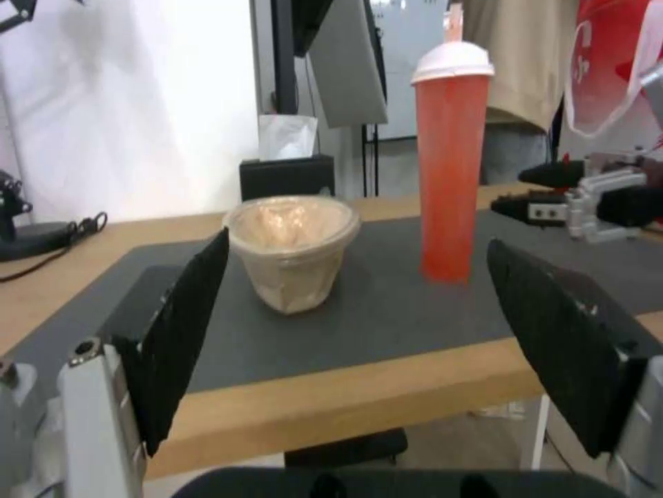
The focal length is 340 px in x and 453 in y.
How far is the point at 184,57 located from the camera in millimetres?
757

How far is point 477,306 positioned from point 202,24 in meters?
0.740

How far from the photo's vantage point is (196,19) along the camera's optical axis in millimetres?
747

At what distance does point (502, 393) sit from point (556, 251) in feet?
0.903

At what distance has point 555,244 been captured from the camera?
477 mm

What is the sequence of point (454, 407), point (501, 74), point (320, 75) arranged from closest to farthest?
point (454, 407)
point (501, 74)
point (320, 75)

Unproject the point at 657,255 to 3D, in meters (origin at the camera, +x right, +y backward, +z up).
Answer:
(0.416, -0.419, -0.004)

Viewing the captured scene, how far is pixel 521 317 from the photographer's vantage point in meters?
0.104

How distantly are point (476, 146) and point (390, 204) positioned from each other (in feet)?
1.395

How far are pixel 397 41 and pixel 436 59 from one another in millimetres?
2570

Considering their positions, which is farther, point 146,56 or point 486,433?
point 486,433

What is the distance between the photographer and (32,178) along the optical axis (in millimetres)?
750

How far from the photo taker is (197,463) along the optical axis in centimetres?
22.5

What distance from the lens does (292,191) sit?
695 mm

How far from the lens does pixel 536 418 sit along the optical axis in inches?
40.07

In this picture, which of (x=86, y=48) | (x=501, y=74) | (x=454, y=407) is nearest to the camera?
(x=454, y=407)

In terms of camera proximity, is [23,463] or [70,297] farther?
[70,297]

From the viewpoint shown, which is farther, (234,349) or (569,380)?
(234,349)

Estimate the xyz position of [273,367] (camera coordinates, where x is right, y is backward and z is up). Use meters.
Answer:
(-0.047, -0.273, -0.071)

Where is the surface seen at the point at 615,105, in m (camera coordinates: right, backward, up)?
(0.409, -0.471, 0.156)

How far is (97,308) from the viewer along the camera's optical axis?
1.255ft

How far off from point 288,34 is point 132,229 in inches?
22.00

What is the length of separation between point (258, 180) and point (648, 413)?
656 millimetres
